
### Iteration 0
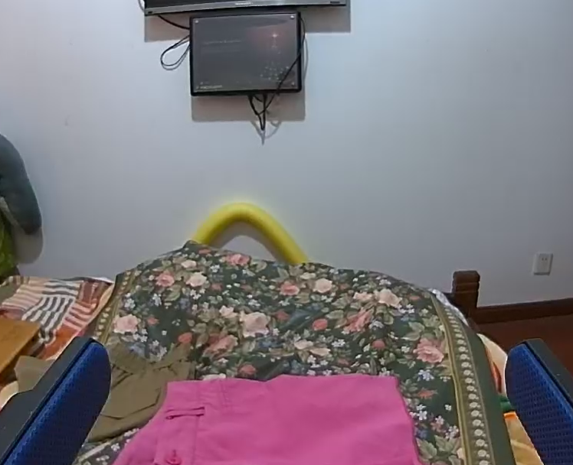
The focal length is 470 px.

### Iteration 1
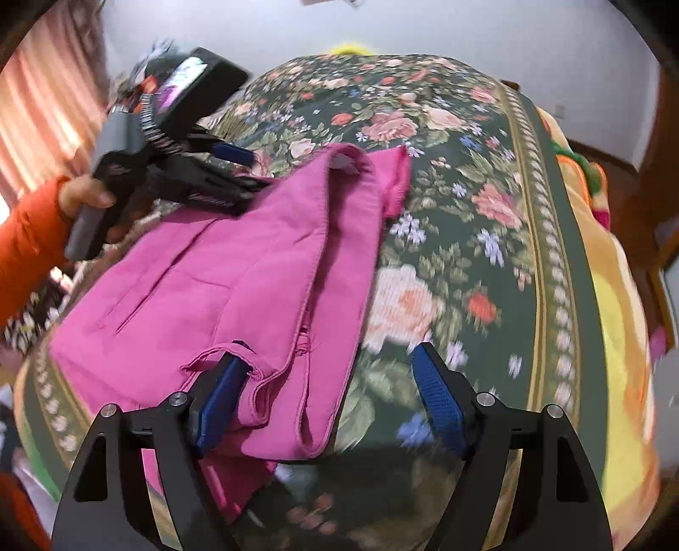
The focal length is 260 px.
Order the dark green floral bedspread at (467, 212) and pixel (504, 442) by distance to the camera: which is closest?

Pixel (504, 442).

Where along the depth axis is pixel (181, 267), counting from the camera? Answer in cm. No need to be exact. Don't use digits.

Sixteen centimetres.

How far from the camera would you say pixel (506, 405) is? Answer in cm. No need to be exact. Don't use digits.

Ten centimetres.

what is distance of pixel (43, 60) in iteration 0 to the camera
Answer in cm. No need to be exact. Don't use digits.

One hundred sixty-five centimetres.

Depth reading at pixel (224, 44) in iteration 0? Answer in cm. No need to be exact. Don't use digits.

One hundred fifty-six centimetres.

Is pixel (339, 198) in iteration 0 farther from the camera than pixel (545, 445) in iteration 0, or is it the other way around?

Pixel (339, 198) in iteration 0.

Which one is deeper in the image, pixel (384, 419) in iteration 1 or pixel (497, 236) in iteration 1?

Pixel (497, 236) in iteration 1.

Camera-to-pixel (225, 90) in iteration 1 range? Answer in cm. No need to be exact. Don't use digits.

Twelve centimetres.

